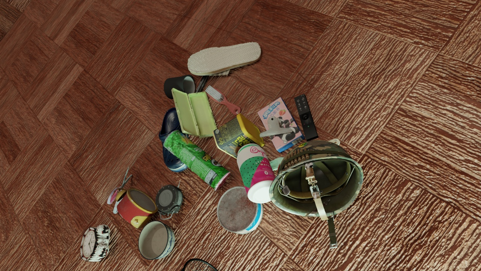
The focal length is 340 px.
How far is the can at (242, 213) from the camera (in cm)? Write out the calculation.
Edges: (239, 186), (240, 234)
Actual size across the line of sight ≈ 13.7 cm
Size in pixels = √((240 - 239)² + (234 - 186)²) = 48 px
Distance from the camera = focal length · actual size / size in pixels = 340 · 13.7 / 48 = 97.0 cm
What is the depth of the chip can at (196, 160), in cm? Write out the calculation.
Edges: (167, 135), (223, 182)
Actual size across the line of sight ≈ 22.5 cm
Size in pixels = √((223 - 167)² + (182 - 135)²) = 73 px
Distance from the camera = focal length · actual size / size in pixels = 340 · 22.5 / 73 = 104.8 cm
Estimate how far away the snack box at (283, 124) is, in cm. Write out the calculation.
Edges: (265, 106), (289, 147)
Actual size across the line of sight ≈ 14.4 cm
Size in pixels = √((289 - 265)² + (147 - 106)²) = 48 px
Distance from the camera = focal length · actual size / size in pixels = 340 · 14.4 / 48 = 102.0 cm
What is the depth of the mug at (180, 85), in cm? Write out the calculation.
Edges: (163, 90), (194, 81)
Actual size across the line of sight ≈ 11.7 cm
Size in pixels = √((194 - 163)² + (90 - 81)²) = 32 px
Distance from the camera = focal length · actual size / size in pixels = 340 · 11.7 / 32 = 124.3 cm
